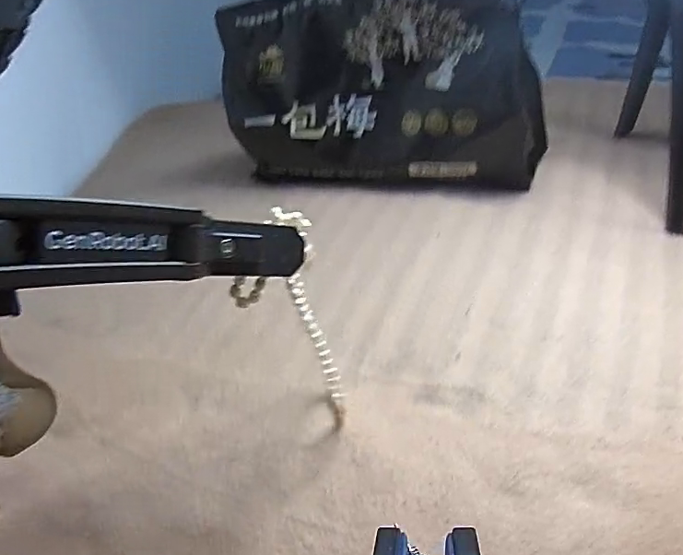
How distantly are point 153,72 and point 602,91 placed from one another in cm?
55.4

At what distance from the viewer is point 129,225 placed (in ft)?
0.403

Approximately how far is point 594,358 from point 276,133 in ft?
0.970

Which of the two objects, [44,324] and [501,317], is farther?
[44,324]

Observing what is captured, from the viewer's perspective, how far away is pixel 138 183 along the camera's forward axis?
562 millimetres

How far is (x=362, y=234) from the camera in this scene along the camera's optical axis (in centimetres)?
36.8

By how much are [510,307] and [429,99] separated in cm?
16.0

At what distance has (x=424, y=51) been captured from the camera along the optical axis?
352mm

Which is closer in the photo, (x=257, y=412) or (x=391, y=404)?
(x=391, y=404)

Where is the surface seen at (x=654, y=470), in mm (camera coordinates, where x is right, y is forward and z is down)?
(122, 187, 72)

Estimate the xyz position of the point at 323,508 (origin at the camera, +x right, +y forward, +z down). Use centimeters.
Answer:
(-0.9, 21.9, 9.4)

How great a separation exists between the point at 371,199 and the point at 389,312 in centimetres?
12.3

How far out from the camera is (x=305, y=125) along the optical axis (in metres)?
0.419

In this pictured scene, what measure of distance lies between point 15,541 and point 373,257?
26.9 centimetres

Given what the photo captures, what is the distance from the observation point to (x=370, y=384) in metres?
0.265

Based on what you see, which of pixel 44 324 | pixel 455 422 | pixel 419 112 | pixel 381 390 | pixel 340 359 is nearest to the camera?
pixel 455 422

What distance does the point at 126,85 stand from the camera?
67.4 cm

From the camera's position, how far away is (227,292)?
0.359 m

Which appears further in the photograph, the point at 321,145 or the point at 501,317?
the point at 321,145

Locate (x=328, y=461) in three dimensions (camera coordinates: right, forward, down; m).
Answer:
(-0.007, 0.237, 0.079)

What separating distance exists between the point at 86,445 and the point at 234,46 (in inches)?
12.15

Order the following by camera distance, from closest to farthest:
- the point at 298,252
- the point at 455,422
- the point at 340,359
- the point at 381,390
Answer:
the point at 298,252
the point at 455,422
the point at 381,390
the point at 340,359

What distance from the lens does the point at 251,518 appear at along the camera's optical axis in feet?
0.740
